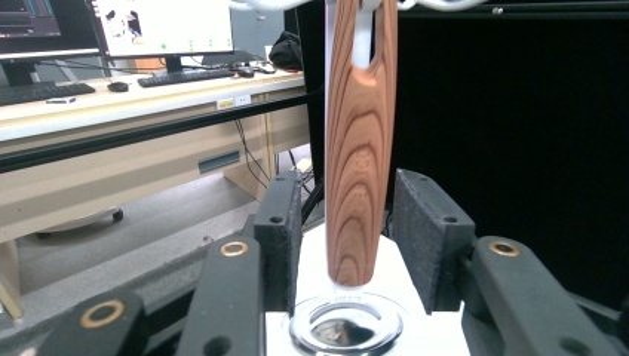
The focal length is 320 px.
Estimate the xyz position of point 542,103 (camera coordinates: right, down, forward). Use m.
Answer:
(0.678, -0.220, 0.941)

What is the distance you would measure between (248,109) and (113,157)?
585 millimetres

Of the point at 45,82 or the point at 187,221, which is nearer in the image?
the point at 45,82

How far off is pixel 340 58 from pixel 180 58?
6.017 ft

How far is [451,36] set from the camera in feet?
3.504

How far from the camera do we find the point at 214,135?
1525mm

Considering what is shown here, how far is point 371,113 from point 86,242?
1.970m

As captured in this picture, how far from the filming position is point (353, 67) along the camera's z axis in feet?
0.306

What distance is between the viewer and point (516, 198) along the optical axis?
1086 millimetres

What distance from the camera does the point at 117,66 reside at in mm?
1724

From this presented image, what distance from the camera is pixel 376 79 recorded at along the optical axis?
0.094 metres

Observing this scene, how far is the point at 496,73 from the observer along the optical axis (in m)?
1.008

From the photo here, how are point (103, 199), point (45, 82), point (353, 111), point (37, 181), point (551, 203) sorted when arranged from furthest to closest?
point (45, 82) > point (103, 199) > point (37, 181) > point (551, 203) > point (353, 111)

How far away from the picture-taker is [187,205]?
6.383 ft

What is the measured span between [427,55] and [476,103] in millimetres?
245

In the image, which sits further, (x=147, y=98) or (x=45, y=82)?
(x=45, y=82)

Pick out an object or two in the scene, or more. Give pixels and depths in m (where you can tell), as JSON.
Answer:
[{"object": "handle", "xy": [359, 149], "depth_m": 0.095}, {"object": "ring", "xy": [344, 327]}]

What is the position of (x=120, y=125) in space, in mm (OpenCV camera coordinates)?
(-730, -198, 1212)
